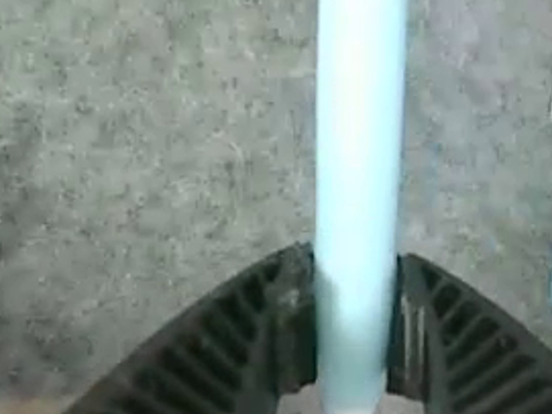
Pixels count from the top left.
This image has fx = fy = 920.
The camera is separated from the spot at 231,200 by 22.6 cm.
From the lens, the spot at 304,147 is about 22.2 cm away.
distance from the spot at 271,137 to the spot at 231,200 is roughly 1.8 cm
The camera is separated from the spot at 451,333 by 11.7 cm.
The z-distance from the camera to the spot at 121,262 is 23.0 cm.
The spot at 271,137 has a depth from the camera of 22.2 cm.
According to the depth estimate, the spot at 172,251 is 22.9 cm from the camera.
